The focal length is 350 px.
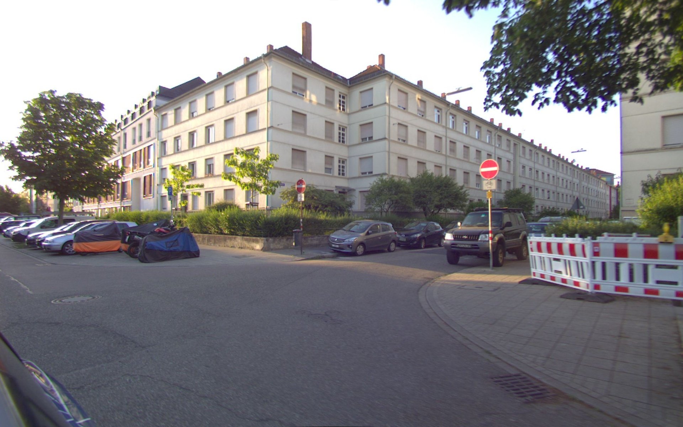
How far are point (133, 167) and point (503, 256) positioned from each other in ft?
161

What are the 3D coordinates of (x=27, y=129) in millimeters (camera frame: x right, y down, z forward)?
(-16998, -4416, 19544)

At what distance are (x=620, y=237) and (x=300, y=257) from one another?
35.1ft

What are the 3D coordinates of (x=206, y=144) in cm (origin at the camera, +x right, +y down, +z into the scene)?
(-1246, -630, 3401)

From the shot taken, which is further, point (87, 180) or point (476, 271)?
point (87, 180)

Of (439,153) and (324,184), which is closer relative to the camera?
(324,184)

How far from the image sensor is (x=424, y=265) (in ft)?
39.0

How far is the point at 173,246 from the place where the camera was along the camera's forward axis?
1359 centimetres

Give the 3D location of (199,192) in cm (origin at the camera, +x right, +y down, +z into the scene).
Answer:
(-1324, -185, 3445)

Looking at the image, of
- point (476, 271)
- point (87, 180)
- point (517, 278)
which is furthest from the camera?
point (87, 180)

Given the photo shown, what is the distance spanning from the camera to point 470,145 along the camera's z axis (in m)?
42.8

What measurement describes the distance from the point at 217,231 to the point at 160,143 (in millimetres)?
27210

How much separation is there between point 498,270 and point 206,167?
97.9 ft

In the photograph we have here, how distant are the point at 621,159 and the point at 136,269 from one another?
2489 cm

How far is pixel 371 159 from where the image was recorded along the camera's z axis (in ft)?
105

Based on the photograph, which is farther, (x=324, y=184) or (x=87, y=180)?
(x=324, y=184)

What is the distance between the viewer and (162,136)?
132 ft

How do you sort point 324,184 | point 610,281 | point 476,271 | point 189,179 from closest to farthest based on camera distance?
point 610,281 < point 476,271 < point 324,184 < point 189,179

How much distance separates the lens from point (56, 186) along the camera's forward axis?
20767mm

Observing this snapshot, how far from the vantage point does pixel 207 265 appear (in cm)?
1235

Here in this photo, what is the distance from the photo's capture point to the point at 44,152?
2029 cm

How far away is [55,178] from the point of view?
811 inches

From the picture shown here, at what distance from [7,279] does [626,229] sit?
577 inches
